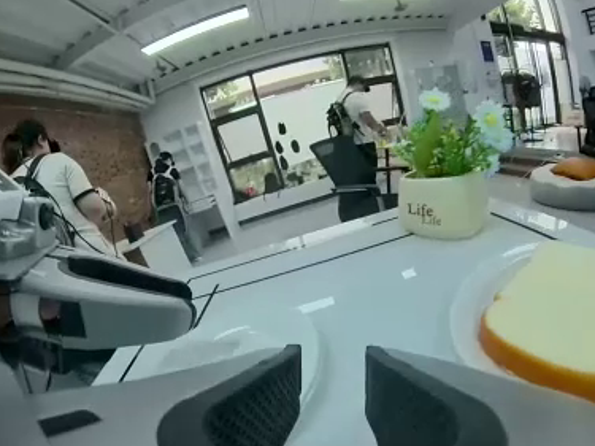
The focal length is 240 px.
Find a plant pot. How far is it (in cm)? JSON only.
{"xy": [435, 207], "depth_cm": 27.7}
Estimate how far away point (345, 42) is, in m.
3.465
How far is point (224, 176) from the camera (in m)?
3.898
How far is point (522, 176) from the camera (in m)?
2.690
